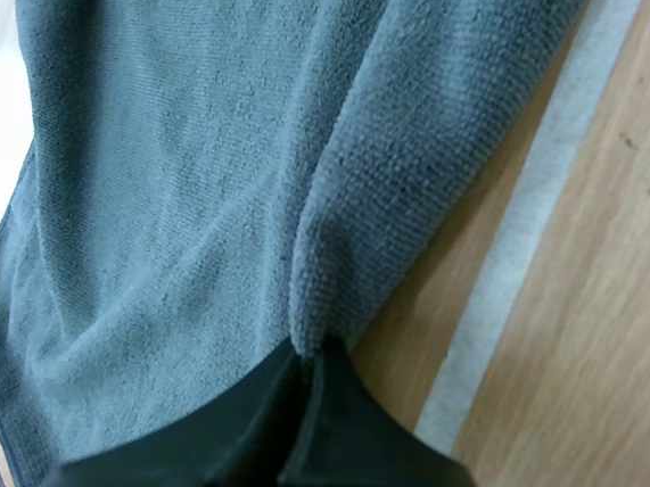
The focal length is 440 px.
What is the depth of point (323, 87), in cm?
13.5
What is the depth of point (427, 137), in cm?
11.3
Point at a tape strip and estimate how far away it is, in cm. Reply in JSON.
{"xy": [531, 221], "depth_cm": 11.5}
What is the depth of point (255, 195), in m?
0.159
